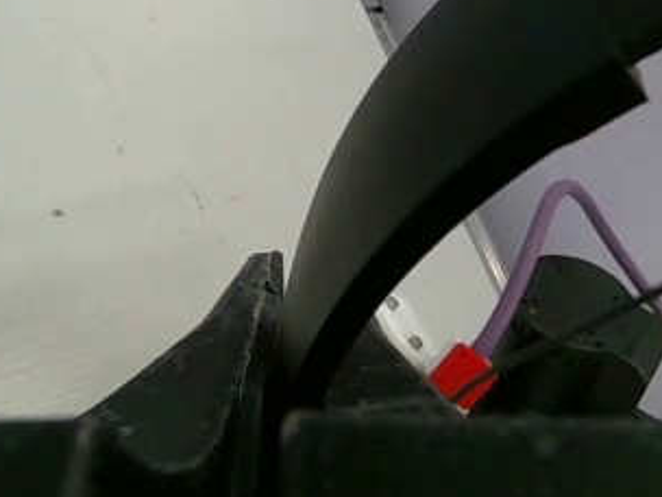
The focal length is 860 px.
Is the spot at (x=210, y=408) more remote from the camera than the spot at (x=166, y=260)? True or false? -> False.
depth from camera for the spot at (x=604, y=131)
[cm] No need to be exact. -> 78
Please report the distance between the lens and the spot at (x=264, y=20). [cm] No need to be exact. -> 77
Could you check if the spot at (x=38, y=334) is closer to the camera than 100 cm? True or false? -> True.
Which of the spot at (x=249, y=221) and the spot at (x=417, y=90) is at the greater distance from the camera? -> spot at (x=249, y=221)
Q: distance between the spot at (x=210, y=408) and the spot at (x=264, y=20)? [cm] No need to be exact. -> 72
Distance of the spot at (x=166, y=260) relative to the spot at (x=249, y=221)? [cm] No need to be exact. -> 8
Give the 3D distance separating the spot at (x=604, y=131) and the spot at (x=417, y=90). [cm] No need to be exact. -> 75
